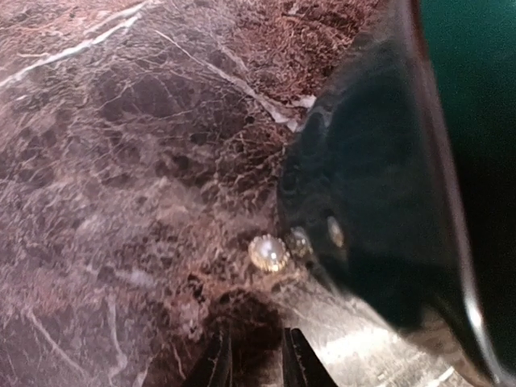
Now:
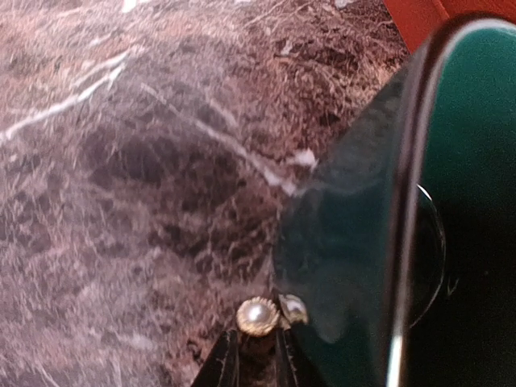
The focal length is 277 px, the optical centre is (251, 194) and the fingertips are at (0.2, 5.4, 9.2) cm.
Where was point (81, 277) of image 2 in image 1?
[83, 210]
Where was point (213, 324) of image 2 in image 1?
[216, 257]
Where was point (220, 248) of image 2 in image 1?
[226, 180]
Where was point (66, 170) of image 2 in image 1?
[76, 106]
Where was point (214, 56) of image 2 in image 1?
[226, 10]
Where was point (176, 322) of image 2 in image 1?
[179, 255]
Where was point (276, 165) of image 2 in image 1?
[282, 106]
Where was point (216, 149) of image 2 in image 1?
[226, 89]
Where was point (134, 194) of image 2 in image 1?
[144, 127]
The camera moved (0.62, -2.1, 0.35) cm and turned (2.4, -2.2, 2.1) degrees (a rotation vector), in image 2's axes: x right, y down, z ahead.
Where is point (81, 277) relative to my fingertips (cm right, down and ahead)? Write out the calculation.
Same point in image 1: (83, 210)
Lens distortion: too large to triangulate
Depth by eye ≈ 9.5 cm
Right of the camera ≈ -6.9 cm
Down from the camera ≈ 3.4 cm
Offset = (right, down, depth) − fingertips = (-6.9, 3.4, 9.5) − (0.2, 5.4, 9.2) = (-7.1, -2.0, 0.3) cm
Between the fingers? no
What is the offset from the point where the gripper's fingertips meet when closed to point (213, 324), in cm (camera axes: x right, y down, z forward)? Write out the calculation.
Same point in image 1: (216, 257)
Lens distortion: too large to triangulate
Depth by eye ≈ 9.6 cm
Right of the camera ≈ -1.4 cm
Down from the camera ≈ 4.9 cm
Offset = (right, down, depth) − fingertips = (-1.4, 4.9, 9.6) − (0.2, 5.4, 9.2) = (-1.6, -0.5, 0.4) cm
Between the fingers? maybe
